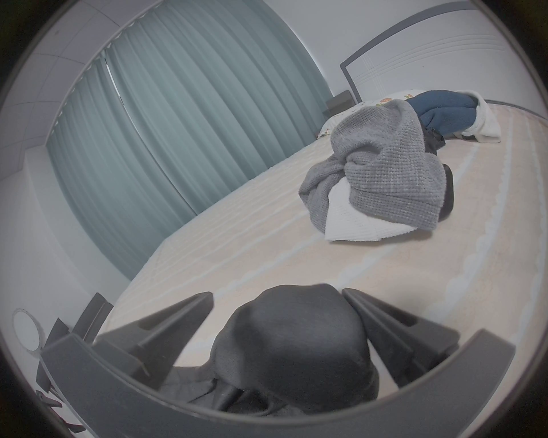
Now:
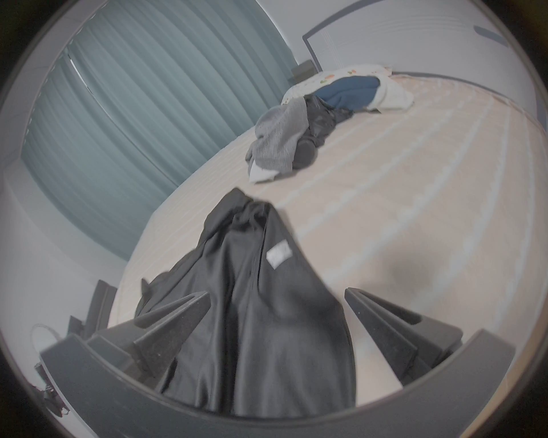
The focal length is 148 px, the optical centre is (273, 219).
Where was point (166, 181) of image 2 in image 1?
[185, 207]
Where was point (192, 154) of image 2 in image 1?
[216, 183]
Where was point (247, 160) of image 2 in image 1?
[304, 194]
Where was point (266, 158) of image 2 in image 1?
[399, 193]
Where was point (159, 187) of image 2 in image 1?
[176, 213]
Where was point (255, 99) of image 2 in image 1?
[289, 130]
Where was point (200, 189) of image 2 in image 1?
[220, 227]
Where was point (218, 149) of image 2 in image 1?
[247, 180]
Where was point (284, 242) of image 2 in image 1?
out of view
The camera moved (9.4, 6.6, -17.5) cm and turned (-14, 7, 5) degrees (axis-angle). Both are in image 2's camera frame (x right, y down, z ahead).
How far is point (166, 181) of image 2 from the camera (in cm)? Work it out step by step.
Same point in image 1: (185, 207)
Lens distortion: too large to triangulate
Depth ≈ 128.1 cm
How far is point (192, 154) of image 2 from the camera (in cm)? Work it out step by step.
Same point in image 1: (216, 183)
Lens distortion: too large to triangulate
Depth ≈ 123.9 cm
